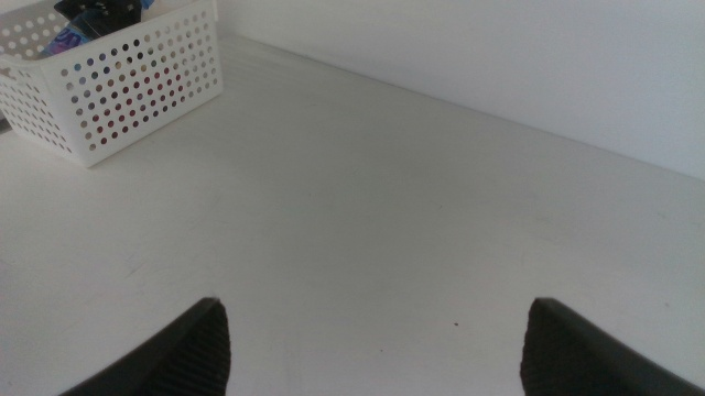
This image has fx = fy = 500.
**Question:** Tell me which of the dustbin at [133, 77] and point [514, 353] is more distant from the lens.
**Answer:** The dustbin at [133, 77], by depth.

**Question:** Can you tell me whether point [131, 204] or point [33, 34] is closer to the camera?
**Answer:** Point [131, 204] is in front.

**Question:** What's the range from the camera to point [534, 95]?
**Answer:** 65.1 centimetres from the camera.

**Question:** For this image, determine the depth of point [512, 167].
**Answer:** It's 60.5 centimetres away.

**Question:** What depth does the camera see point [28, 72] at?
**Answer:** Approximately 50.9 centimetres.

**Question:** Point [426, 312] is how far from the camera?
**Answer:** 44.1 centimetres.

